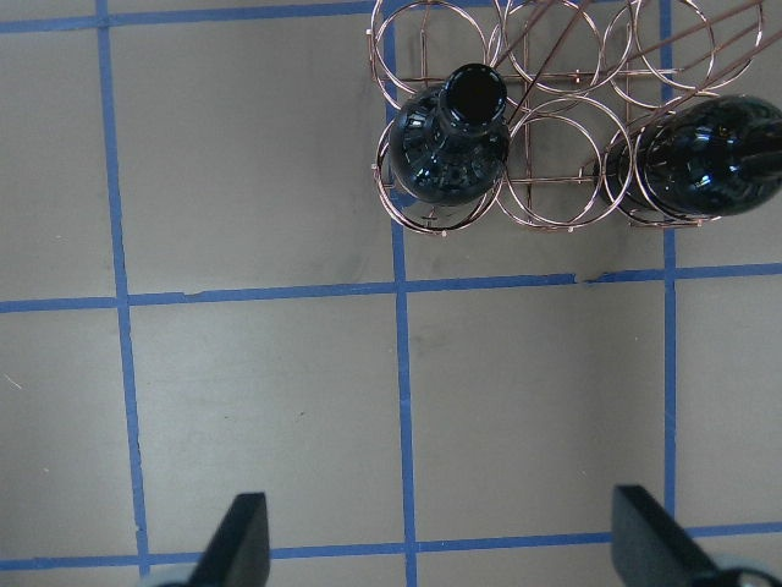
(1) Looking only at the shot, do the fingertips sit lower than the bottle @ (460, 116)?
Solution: yes
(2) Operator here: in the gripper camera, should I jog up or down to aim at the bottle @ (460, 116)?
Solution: up
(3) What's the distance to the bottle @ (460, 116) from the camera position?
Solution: 23.5 cm
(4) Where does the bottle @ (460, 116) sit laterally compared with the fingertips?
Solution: right 1.5 cm
